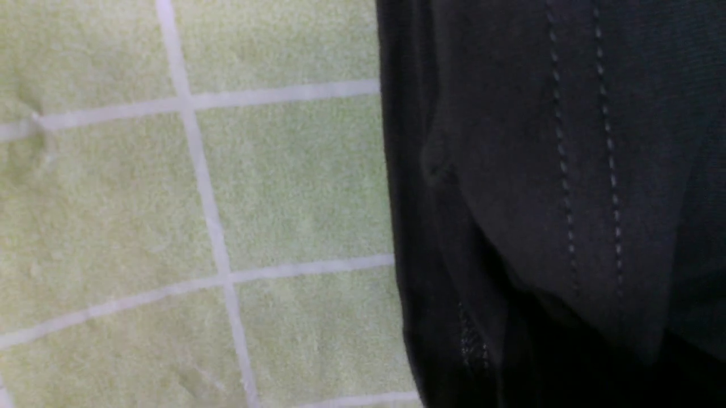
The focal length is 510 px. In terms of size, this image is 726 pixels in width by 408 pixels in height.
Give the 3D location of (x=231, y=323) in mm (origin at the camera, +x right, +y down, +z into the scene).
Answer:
(-29, 25, 114)

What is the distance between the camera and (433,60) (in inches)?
3.75

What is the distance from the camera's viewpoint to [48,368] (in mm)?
114

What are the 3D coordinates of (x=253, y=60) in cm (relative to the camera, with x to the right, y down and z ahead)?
(-2.0, -2.7, 9.3)

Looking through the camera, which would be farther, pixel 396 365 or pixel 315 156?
pixel 396 365

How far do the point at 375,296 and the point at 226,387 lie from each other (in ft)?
0.136

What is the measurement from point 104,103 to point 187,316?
0.155 ft

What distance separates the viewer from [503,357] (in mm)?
106

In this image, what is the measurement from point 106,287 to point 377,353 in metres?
0.061

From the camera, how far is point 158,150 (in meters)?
0.098

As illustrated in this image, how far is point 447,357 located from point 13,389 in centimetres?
9.7

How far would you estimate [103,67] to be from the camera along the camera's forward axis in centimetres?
9.2

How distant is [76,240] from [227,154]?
0.036 metres

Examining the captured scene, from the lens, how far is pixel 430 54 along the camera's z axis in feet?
0.312

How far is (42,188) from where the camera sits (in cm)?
10.0

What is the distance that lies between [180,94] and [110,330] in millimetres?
55

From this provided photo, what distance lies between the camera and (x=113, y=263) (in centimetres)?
10.6

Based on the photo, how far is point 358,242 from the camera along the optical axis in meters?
0.108

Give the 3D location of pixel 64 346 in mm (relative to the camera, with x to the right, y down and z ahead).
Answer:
(-66, 30, 113)
